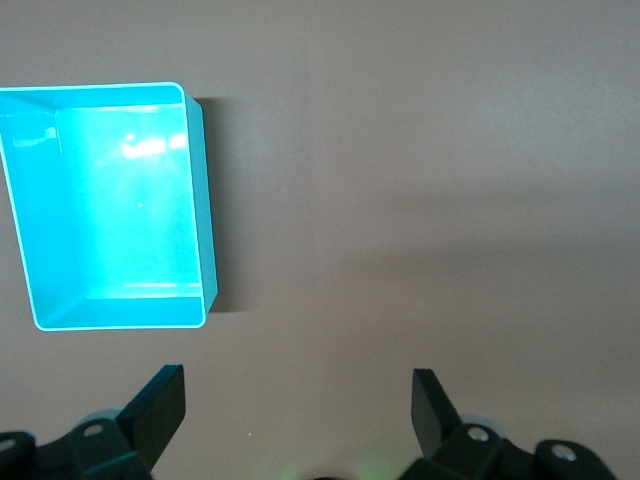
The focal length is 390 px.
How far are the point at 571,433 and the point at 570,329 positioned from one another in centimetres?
20.0

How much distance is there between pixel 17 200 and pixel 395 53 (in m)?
0.552

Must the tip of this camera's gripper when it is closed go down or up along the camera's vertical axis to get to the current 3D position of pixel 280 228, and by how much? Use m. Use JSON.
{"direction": "up", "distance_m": 0.087}

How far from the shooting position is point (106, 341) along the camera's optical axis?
645 mm

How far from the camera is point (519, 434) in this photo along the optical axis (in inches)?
26.84

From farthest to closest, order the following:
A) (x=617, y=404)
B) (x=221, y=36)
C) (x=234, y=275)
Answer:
(x=617, y=404) → (x=234, y=275) → (x=221, y=36)

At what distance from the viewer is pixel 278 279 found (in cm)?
62.2

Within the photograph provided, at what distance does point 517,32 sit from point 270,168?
0.404 m

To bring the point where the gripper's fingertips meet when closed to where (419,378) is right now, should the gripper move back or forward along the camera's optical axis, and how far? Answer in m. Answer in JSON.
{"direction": "back", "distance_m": 0.026}

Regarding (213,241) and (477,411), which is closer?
(213,241)

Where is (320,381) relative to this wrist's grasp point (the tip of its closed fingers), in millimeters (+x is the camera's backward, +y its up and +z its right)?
(-496, -172, 6)

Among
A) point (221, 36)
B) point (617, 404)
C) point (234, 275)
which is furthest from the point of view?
point (617, 404)

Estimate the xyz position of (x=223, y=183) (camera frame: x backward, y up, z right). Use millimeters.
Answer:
(-591, 93, -152)

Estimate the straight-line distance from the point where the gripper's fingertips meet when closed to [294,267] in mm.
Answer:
456

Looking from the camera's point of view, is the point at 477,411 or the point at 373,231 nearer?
the point at 373,231

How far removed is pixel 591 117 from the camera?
570 mm

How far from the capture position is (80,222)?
1.978 feet

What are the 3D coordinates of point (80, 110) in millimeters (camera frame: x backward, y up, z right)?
(-568, 198, -359)

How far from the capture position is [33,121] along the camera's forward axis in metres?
0.539

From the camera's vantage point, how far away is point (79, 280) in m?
0.616

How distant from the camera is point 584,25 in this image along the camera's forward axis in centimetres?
54.4

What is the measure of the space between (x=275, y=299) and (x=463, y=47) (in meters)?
0.470

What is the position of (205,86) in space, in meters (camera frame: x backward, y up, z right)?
(-0.561, 0.230, -0.171)

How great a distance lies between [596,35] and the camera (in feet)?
1.795

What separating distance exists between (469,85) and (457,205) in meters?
0.175

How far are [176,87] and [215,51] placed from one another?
0.130 metres
